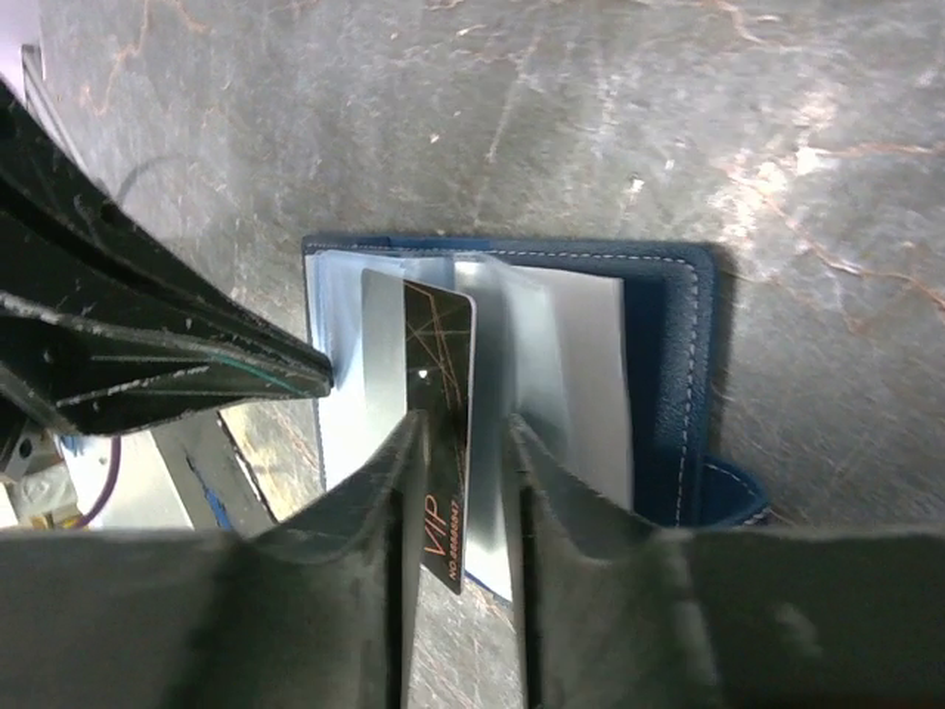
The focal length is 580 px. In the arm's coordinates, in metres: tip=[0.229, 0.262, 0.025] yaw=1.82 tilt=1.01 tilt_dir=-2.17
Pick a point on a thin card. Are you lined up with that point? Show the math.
Thin card: at (437, 316)
Spot straight below the gripper: (471, 421)
Gap right in the image ~ -0.011 m
Gap up in the image ~ 0.026 m
Image right, in the arm's axes = (cos(yaw), sin(yaw)) = (cos(1.82), sin(1.82)) = (-0.247, 0.969)
Image up, in the arm's axes = (-sin(yaw), cos(yaw)) = (-0.969, -0.247)
Move = gap right * image right + gap up * image up = -0.011 * (-0.247, 0.969) + 0.026 * (-0.969, -0.247) = (-0.022, -0.017) m
Target = tip + move = (0.229, 0.262) + (-0.022, -0.017) = (0.207, 0.245) m
Length of the move = sqrt((-0.022)**2 + (-0.017)**2) = 0.028 m
Lined up (within 0.02 m)? 0.028 >= 0.02, so no
